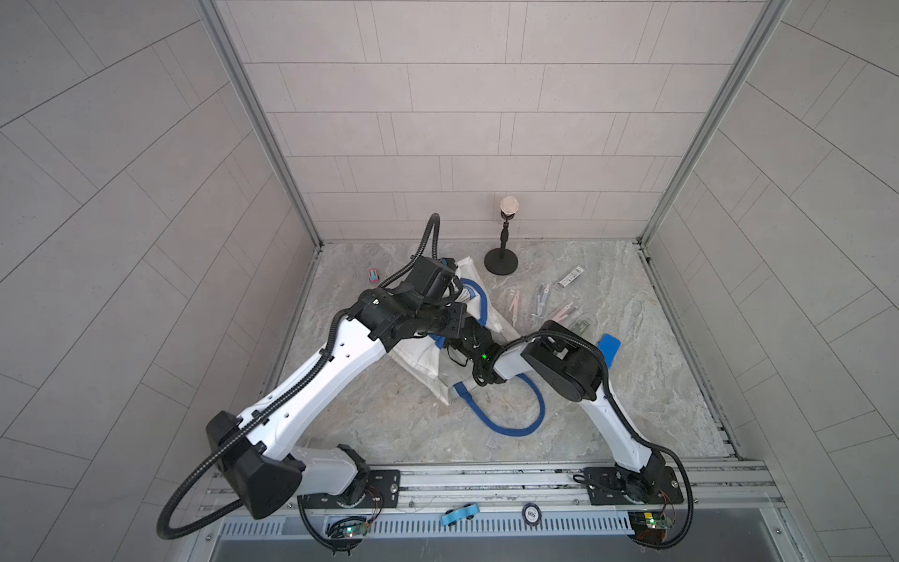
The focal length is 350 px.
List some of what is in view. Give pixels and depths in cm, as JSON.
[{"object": "blue tape piece", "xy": [472, 509], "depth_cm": 69.5}, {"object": "black stand with pink ball", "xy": [502, 260], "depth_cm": 115.2}, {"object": "aluminium rail frame", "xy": [731, 490], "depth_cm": 74.5}, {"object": "round black badge", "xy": [531, 512], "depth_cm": 71.3}]
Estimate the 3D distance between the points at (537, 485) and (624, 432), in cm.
26.3
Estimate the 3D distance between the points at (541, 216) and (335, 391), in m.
0.910
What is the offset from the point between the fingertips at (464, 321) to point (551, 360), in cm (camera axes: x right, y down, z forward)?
15.1, 4.7, -12.9
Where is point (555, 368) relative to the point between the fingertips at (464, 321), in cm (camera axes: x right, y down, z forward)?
15.5, 5.8, -13.9
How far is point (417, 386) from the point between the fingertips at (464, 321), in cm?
27.8
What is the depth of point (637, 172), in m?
1.055
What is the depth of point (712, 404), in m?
0.901
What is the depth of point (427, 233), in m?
0.551
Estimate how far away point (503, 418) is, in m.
0.841
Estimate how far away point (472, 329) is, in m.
0.781
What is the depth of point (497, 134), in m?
0.966
